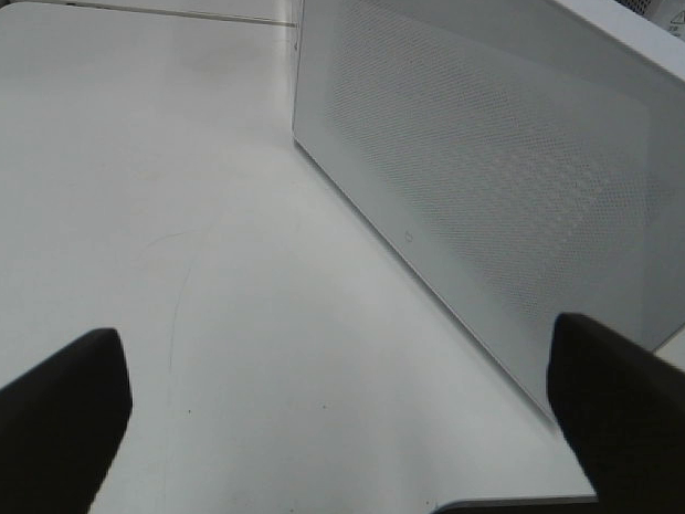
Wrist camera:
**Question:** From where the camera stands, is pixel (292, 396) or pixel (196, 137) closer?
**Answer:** Pixel (292, 396)

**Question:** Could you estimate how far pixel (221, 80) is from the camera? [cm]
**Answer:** 60.0 centimeters

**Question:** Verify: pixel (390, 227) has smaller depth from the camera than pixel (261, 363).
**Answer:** No

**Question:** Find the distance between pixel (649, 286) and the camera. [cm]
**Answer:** 27.5 centimeters

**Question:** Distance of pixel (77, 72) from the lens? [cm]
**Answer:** 58.2 centimeters

